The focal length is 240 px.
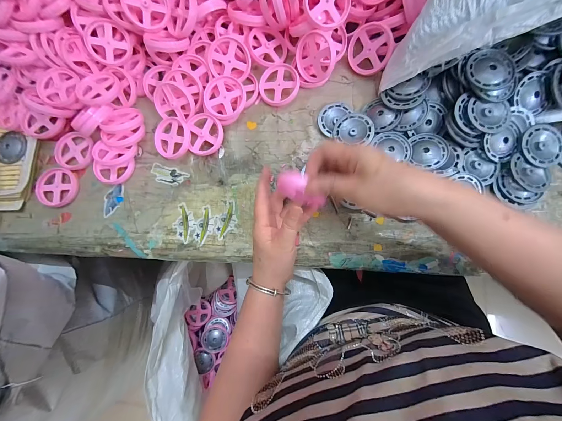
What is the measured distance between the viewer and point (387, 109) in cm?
34.9

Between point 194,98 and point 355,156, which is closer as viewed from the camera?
point 355,156

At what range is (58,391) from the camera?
14.93 inches

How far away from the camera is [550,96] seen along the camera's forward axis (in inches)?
12.62

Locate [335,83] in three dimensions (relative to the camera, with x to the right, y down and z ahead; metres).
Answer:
(0.088, -0.204, 0.381)

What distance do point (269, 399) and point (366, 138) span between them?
33.8cm

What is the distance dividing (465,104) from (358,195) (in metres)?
0.235

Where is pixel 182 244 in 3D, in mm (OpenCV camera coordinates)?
(-152, 52, 367)

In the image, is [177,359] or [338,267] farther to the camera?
[177,359]

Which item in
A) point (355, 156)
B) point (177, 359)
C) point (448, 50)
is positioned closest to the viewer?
point (355, 156)

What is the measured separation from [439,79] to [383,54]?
87 millimetres

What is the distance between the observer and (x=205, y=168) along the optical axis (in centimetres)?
38.1

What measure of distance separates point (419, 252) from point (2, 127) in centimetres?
72.4

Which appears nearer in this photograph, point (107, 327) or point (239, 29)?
point (239, 29)

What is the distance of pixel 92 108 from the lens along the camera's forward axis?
367mm

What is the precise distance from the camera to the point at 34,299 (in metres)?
0.323

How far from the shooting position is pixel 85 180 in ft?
1.318

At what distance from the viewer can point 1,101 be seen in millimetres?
413

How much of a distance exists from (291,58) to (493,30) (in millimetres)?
260

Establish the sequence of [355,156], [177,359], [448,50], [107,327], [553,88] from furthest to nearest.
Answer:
[107,327] > [177,359] > [553,88] > [448,50] > [355,156]

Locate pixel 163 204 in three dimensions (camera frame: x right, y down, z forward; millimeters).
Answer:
(-188, -10, 380)

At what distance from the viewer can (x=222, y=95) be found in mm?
366

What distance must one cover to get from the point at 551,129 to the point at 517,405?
1.170 ft
